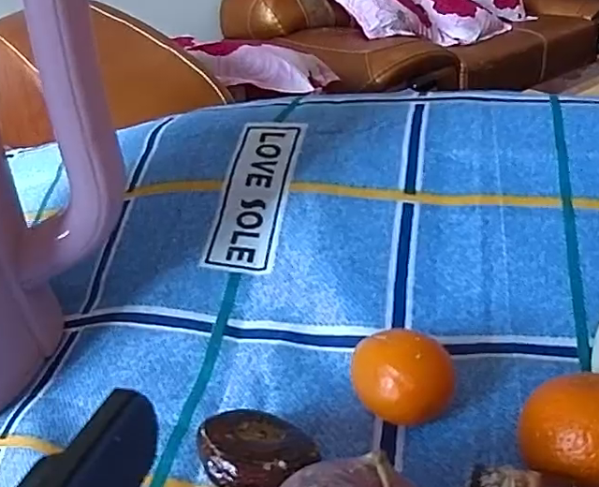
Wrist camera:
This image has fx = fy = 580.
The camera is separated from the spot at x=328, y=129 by 31.0 cm.
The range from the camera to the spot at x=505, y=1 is 262.1 cm.
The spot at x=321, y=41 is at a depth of 200.2 cm.
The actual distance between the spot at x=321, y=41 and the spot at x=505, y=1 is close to 125.9 cm.
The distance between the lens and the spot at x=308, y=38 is 207.4 cm.
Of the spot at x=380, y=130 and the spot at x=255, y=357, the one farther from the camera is the spot at x=380, y=130.
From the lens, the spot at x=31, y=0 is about 17.7 cm away.
